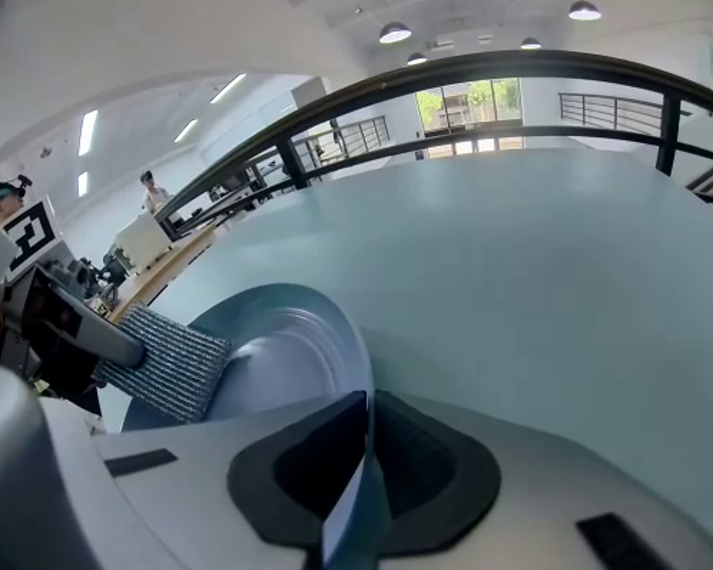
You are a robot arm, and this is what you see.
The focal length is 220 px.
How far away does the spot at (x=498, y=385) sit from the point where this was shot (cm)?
10.8
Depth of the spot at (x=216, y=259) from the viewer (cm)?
47.7
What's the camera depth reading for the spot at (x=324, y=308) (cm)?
16.1
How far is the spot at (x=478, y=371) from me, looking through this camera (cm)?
12.0
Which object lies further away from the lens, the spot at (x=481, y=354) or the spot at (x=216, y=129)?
spot at (x=216, y=129)
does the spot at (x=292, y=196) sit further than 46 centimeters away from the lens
yep
